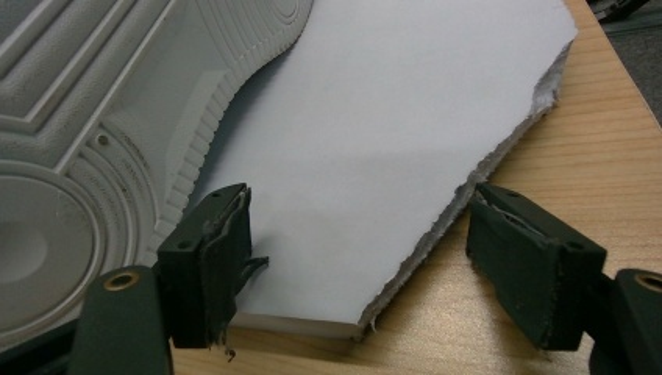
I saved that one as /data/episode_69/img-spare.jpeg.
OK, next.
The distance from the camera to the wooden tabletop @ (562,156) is 11.6 cm.
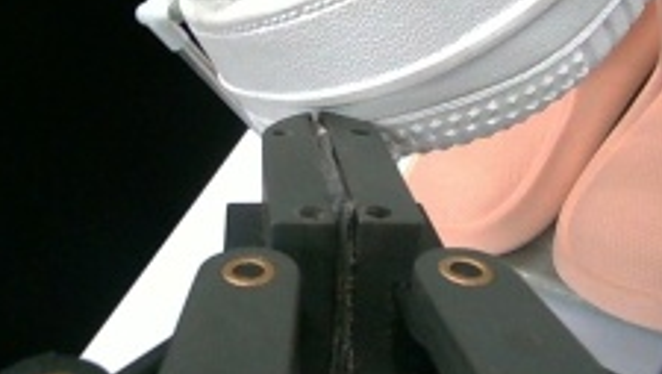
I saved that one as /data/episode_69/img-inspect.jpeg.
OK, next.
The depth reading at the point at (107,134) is 114.7 cm.
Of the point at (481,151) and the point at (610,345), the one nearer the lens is the point at (610,345).
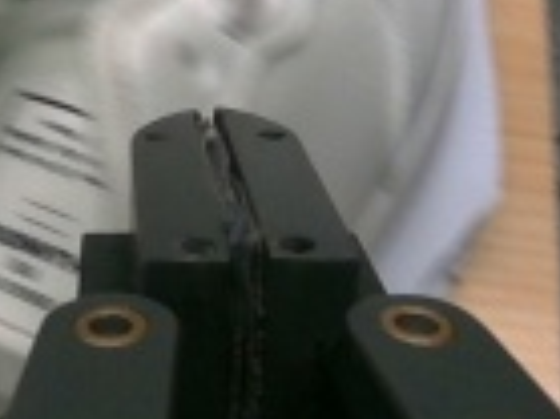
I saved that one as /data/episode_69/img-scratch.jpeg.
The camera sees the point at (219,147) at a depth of 10.9 cm.
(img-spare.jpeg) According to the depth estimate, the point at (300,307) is 9.3 cm from the camera.
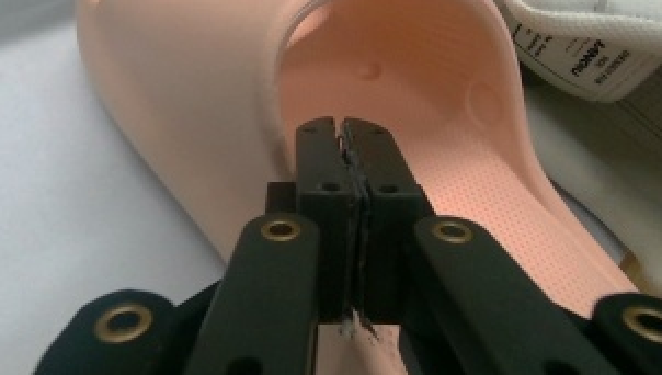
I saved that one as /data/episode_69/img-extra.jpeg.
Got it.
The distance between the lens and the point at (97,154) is 15.9 cm.
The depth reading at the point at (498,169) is 16.3 cm.
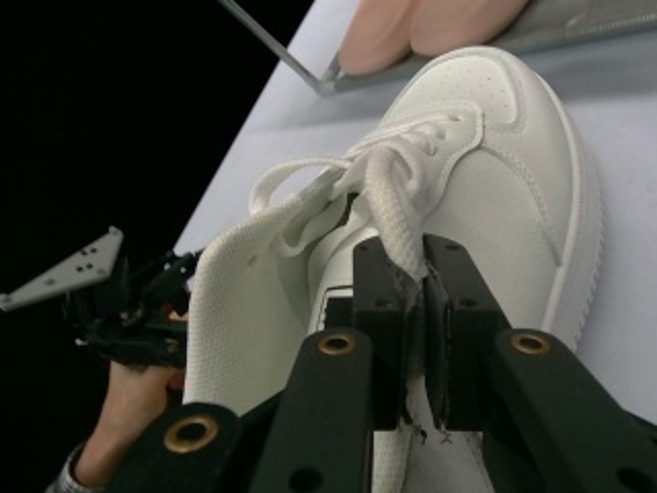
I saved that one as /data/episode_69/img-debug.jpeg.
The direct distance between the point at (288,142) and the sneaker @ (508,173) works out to 34.5 cm.
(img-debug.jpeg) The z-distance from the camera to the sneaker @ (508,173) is 16.5 cm.
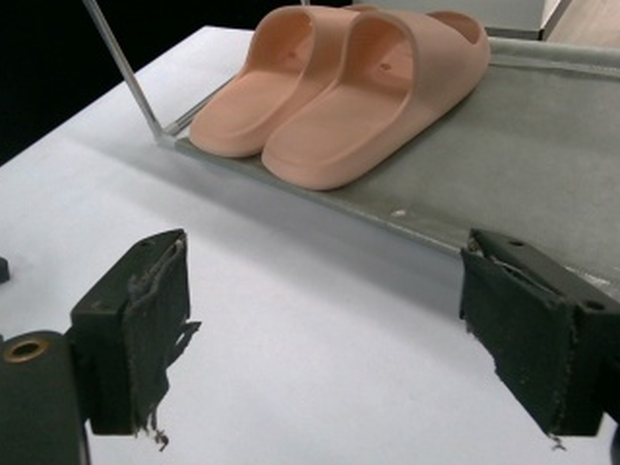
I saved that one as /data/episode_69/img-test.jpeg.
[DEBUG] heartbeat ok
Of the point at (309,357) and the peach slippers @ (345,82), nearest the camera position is the point at (309,357).
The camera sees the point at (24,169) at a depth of 46.3 cm.
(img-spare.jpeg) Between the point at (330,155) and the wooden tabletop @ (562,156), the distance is 8.0 cm.
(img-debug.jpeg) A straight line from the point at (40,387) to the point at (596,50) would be 135.1 cm long.
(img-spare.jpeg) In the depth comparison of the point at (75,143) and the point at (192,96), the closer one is the point at (75,143).
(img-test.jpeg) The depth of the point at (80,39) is 108.0 cm.
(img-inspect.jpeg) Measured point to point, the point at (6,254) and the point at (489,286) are 118.2 cm apart.
